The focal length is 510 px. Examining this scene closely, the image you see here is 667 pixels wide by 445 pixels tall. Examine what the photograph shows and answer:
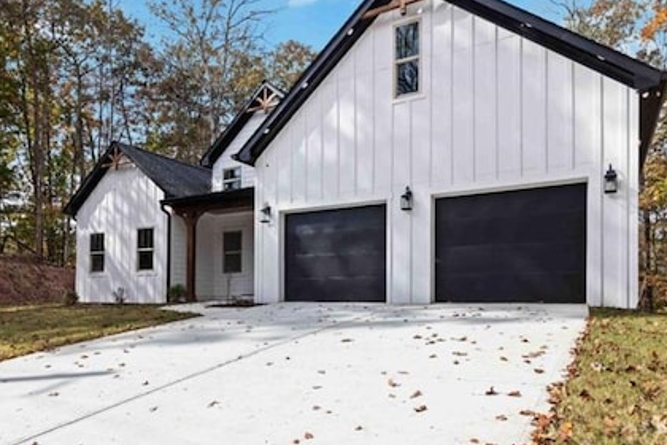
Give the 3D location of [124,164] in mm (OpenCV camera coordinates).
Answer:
(-6522, -1787, 15557)

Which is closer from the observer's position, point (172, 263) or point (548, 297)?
point (548, 297)

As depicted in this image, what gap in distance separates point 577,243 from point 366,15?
6.33 metres

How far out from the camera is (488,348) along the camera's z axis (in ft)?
18.2

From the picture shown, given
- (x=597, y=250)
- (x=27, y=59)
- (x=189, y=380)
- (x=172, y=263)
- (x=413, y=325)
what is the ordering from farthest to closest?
(x=27, y=59)
(x=172, y=263)
(x=597, y=250)
(x=413, y=325)
(x=189, y=380)

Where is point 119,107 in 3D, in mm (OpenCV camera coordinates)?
(-11116, -5930, 26141)

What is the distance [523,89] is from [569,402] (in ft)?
23.4

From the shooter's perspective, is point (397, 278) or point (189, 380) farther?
point (397, 278)

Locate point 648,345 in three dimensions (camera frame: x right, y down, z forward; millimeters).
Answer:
(3274, 1297, 5406)

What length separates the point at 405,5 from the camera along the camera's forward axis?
35.6 feet

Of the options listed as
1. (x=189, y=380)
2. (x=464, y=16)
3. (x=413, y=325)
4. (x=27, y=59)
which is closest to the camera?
(x=189, y=380)

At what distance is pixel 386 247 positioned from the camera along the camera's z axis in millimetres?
10545

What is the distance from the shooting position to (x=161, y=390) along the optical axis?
179 inches

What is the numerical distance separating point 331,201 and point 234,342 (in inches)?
203

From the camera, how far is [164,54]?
2476cm

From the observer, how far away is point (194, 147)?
2687cm

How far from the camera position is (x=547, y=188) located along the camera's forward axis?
9.37 m

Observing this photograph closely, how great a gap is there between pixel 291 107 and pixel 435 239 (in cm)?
457

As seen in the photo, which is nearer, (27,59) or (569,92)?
(569,92)

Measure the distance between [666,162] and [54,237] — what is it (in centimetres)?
2873

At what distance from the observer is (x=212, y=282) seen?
1544 cm

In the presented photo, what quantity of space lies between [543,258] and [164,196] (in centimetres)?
1021

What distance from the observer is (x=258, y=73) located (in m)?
24.6
